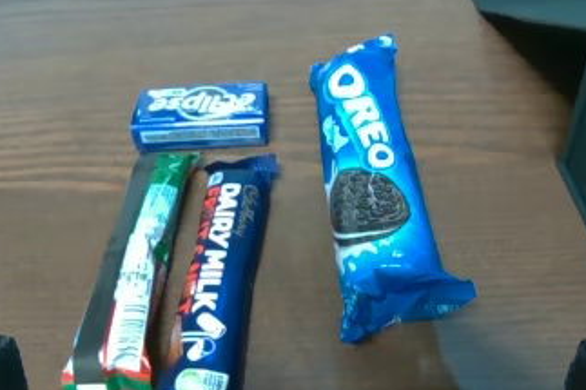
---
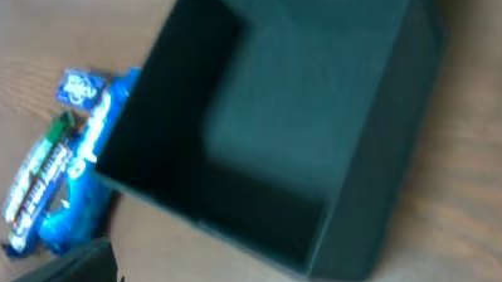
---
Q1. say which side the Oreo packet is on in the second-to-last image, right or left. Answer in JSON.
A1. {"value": "right"}

